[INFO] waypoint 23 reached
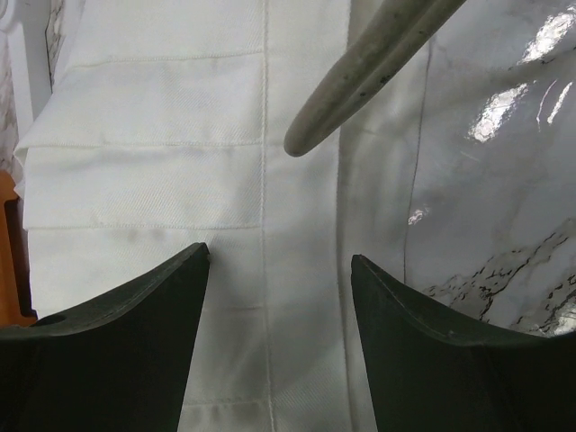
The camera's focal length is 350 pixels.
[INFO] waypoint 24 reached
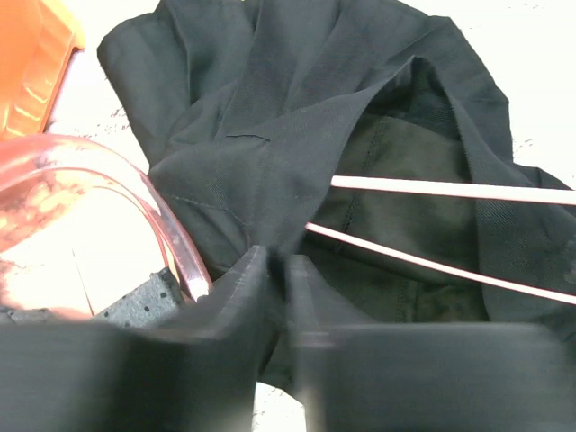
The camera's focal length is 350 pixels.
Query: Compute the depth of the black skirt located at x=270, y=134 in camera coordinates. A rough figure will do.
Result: 16 centimeters
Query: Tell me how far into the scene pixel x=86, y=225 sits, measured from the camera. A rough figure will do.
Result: 33 centimeters
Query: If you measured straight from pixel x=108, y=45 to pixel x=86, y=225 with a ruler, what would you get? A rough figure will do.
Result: 17 centimeters
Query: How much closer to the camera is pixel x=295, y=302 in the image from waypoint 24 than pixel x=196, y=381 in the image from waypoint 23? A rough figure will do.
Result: 6 centimeters
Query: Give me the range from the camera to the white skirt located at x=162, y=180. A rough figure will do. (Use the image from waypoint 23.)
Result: 15 centimeters
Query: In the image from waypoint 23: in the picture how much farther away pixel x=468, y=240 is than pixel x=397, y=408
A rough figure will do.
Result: 7 centimeters
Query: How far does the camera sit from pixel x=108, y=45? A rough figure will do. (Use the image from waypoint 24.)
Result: 33 centimeters
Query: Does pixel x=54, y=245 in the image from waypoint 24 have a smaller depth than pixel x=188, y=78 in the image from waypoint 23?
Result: no
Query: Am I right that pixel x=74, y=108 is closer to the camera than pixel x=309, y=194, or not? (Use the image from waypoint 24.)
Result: no
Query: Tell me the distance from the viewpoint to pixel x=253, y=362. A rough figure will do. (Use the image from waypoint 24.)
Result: 11 centimeters
